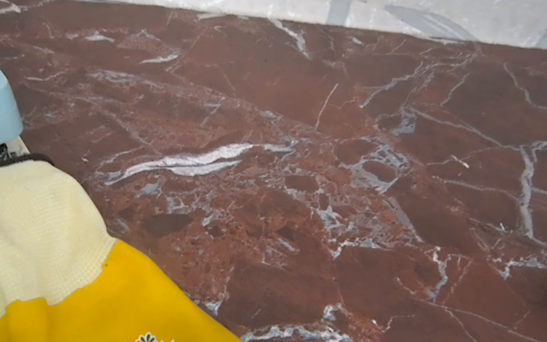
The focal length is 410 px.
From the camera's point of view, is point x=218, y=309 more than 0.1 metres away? Yes.
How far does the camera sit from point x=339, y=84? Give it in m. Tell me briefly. Maybe 0.346 metres.
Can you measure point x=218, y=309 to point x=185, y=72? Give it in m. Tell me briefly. Around 0.185 metres.
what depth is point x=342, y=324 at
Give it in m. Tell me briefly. 0.209 metres from the camera.
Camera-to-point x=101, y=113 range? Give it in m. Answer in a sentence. I'd estimate 0.265 metres.
